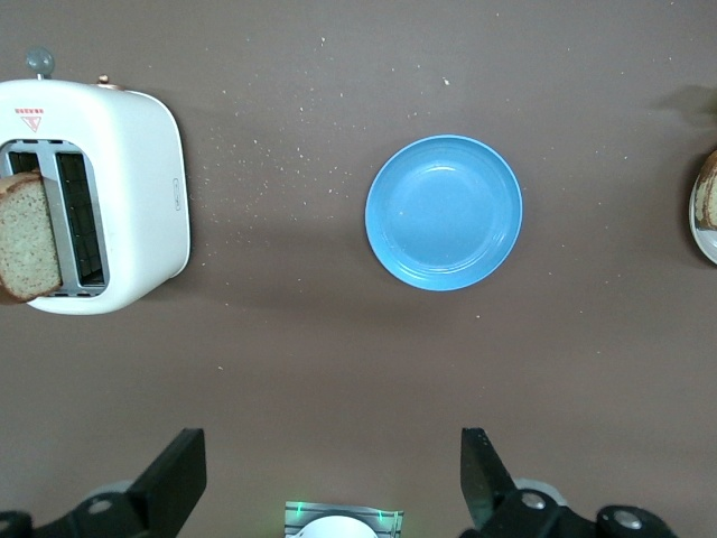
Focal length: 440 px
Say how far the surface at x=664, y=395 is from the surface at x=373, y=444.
about 45.3 cm
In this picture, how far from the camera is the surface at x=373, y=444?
about 67.9 cm
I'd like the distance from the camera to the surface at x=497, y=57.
about 51.6 cm
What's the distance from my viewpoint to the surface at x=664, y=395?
about 65.8 cm
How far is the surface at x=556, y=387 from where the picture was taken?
about 65.1 cm
